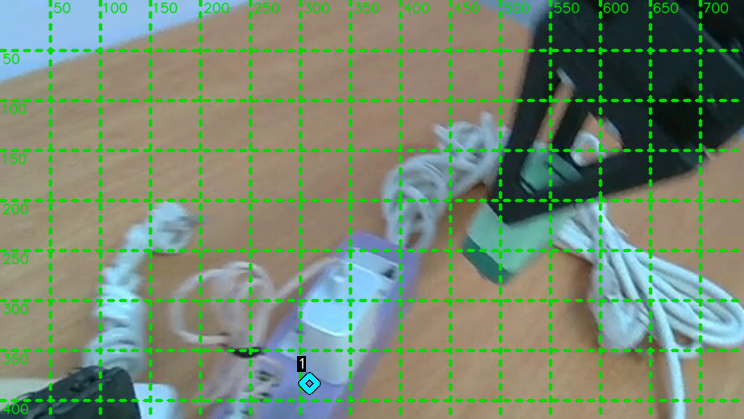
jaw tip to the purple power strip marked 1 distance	241 mm
